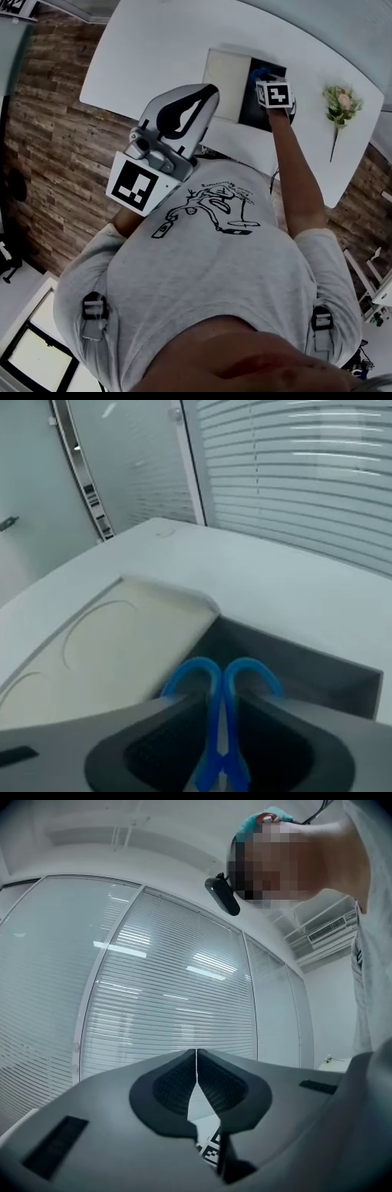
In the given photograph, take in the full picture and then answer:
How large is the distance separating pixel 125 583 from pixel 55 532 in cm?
213.8

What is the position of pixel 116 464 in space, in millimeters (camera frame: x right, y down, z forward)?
(-358, -570, 751)

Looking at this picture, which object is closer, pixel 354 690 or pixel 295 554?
pixel 354 690

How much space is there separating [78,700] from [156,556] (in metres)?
0.330

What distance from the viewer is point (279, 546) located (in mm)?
333

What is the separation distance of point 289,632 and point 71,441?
7.693 feet

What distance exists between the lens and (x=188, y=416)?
354mm

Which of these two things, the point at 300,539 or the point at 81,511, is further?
the point at 81,511

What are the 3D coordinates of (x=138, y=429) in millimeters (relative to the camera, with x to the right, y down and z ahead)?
(-190, -515, 502)

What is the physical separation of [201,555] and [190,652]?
26.3cm

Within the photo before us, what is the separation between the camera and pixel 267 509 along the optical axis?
0.360 m

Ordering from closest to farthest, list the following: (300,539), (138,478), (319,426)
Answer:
(319,426) → (300,539) → (138,478)

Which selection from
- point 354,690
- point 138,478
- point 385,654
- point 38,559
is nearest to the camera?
point 354,690

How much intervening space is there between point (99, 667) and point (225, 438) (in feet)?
1.440

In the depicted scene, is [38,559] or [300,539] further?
[38,559]

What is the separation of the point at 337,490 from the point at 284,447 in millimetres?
114

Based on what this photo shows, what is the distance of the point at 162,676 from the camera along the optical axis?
125mm

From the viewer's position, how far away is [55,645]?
16.9 cm

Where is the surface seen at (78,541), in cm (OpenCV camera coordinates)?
(-125.0, -57.4, 192.9)

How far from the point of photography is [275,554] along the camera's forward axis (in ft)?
1.042

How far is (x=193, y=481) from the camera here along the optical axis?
0.447 metres

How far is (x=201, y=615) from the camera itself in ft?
0.500

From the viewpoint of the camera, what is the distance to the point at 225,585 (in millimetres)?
288
